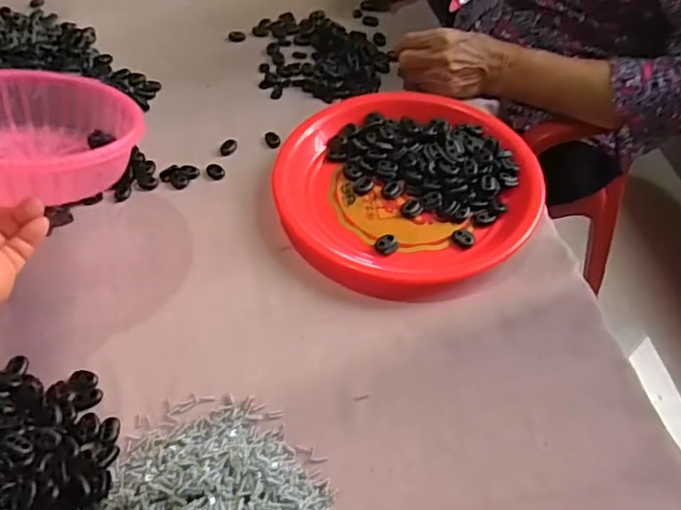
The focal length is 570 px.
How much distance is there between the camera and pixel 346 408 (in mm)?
441

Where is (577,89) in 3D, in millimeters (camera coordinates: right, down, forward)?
(266, -185, 663)

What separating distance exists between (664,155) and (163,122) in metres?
1.294

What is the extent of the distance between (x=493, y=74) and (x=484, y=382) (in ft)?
1.273

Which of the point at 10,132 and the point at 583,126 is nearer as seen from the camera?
the point at 10,132

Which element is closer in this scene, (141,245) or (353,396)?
(353,396)

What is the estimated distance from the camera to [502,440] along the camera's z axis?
427 mm

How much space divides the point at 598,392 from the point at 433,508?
167mm

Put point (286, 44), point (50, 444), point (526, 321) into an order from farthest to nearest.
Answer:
point (286, 44) → point (526, 321) → point (50, 444)

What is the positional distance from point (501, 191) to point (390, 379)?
9.23 inches

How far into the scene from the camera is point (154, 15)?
0.823 m

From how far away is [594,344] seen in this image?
476 mm

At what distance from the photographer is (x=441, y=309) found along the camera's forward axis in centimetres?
49.1

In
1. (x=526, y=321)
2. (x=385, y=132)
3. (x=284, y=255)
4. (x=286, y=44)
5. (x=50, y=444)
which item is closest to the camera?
(x=50, y=444)

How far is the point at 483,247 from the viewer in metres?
0.535

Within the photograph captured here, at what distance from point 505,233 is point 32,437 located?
426 mm

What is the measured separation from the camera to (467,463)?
0.416 metres

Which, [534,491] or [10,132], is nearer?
[534,491]

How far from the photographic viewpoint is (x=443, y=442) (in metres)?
0.424

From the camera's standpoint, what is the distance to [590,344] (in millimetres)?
477

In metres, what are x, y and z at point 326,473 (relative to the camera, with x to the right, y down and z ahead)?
(-0.010, 0.159, 0.408)

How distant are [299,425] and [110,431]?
0.143m

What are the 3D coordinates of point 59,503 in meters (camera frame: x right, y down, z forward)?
(-0.190, 0.168, 0.376)
